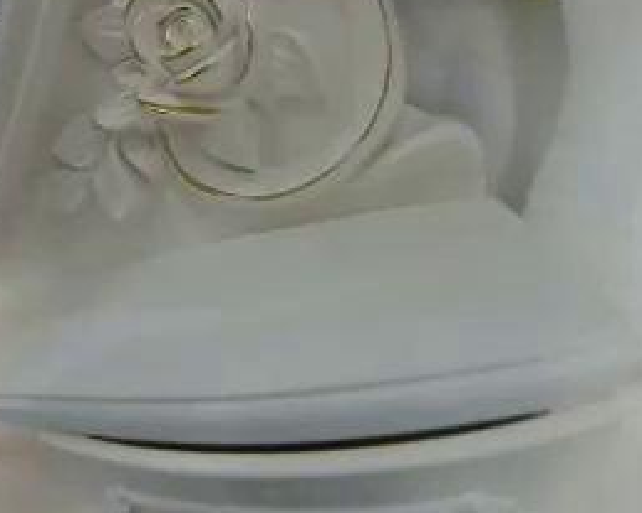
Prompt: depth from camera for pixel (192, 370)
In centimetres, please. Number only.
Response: 9.0

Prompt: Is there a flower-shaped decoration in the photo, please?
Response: Yes, there is.

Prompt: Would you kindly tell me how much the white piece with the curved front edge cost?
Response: I can't tell its price from a photo.

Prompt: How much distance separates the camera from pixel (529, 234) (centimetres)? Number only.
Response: 13.9

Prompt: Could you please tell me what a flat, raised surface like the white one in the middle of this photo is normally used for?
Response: Placing small items on.

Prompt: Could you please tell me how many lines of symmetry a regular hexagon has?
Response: A regular hexagon has six lines of symmetry.

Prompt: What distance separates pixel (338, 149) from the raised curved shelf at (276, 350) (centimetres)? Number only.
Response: 11.6

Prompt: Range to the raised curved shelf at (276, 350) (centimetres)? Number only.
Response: 9.2

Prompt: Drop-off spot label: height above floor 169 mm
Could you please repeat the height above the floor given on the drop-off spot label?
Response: 169 mm.

